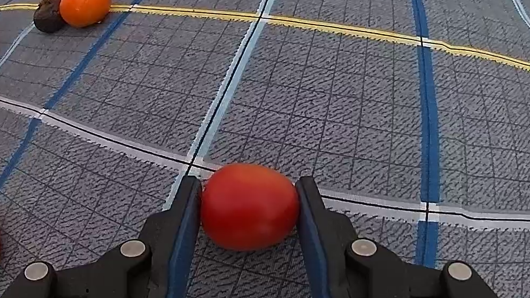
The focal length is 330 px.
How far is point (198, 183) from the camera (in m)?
0.108
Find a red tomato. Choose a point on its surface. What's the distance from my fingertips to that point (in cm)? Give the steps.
Where the fingertips would meet: pixel (250, 192), depth ≈ 12.9 cm
Red tomato: pixel (251, 205), depth ≈ 9.7 cm
Forward = object depth - fingertip depth = 9.7 - 12.9 = -3.2 cm
Right of the fingertips ≈ 0.0 cm
Down from the fingertips ≈ -0.5 cm
Straight-line distance = √(forward² + right² + down²) = √((-3.2)² + 0.0² + (-0.5)²) = 3.2 cm
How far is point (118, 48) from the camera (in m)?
0.205
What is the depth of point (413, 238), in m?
0.110
